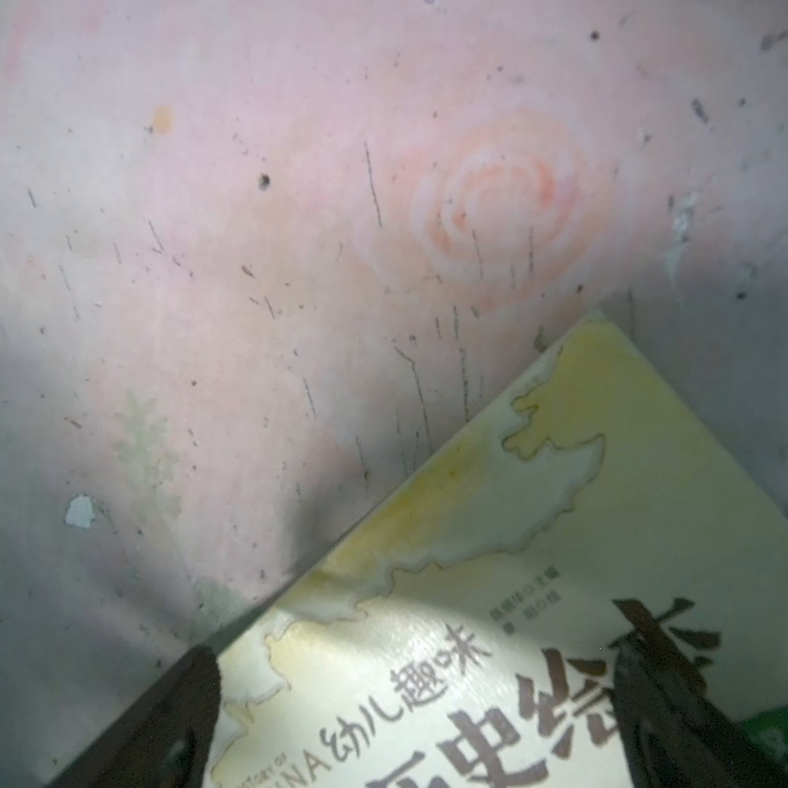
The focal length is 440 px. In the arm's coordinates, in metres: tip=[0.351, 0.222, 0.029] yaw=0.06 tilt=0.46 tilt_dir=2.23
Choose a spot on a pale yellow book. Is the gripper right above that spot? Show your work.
Pale yellow book: at (618, 511)
Where the gripper would land: (418, 623)
Gap right in the image ≈ 0.044 m
Gap up in the image ≈ 0.029 m
Image right, in the arm's axes = (cos(yaw), sin(yaw)) = (cos(0.06), sin(0.06)) = (0.998, 0.060)
Image up, in the arm's axes = (-sin(yaw), cos(yaw)) = (-0.060, 0.998)
Move = gap right * image right + gap up * image up = 0.044 * (0.998, 0.060) + 0.029 * (-0.060, 0.998) = (0.042, 0.032) m
Target = tip + move = (0.351, 0.222) + (0.042, 0.032) = (0.393, 0.254) m
Distance to move = sqrt(0.042^2 + 0.032^2) = 0.053 m
Lined up (within 0.02 m)? 0.053 >= 0.02, so no
